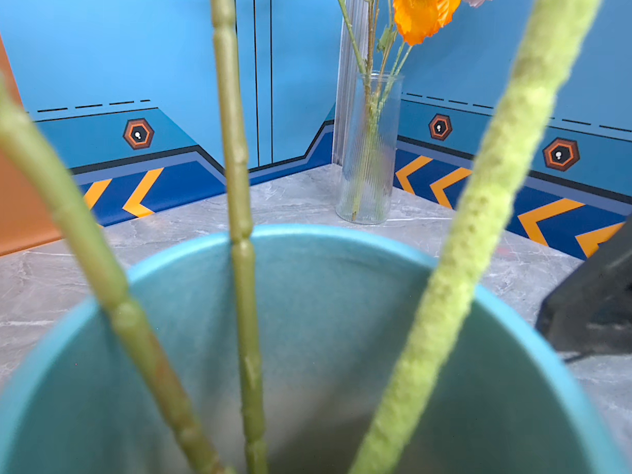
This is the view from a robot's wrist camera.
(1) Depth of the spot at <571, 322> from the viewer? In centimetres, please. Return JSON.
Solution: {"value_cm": 9.3}
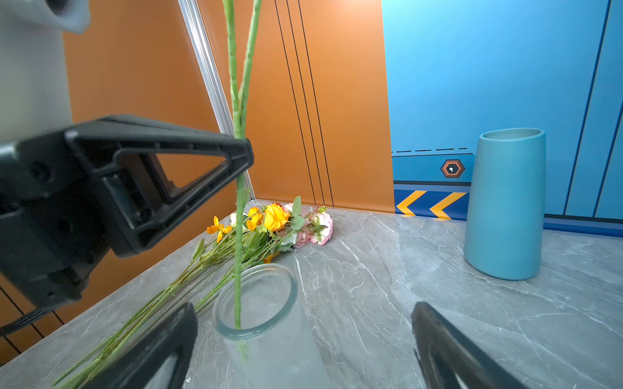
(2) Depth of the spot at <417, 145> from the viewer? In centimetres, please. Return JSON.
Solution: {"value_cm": 53.8}
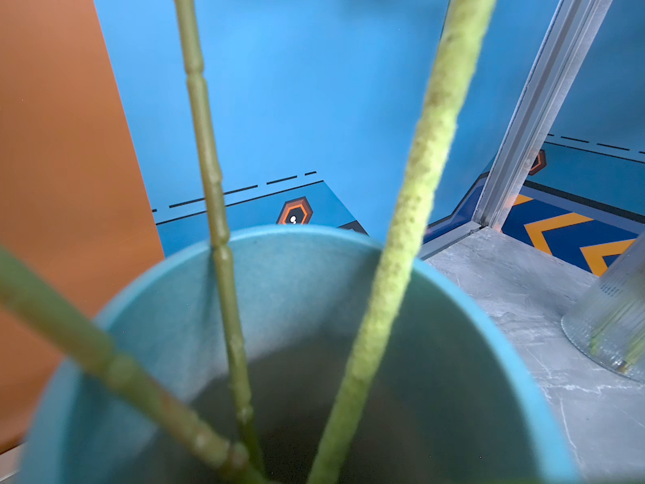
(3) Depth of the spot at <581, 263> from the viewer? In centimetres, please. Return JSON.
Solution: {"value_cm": 52.2}
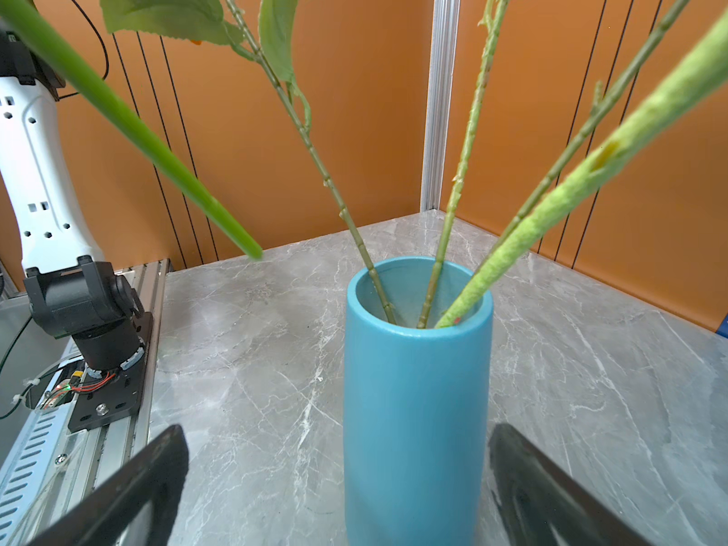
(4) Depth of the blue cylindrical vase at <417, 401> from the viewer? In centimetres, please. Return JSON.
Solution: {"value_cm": 14.0}
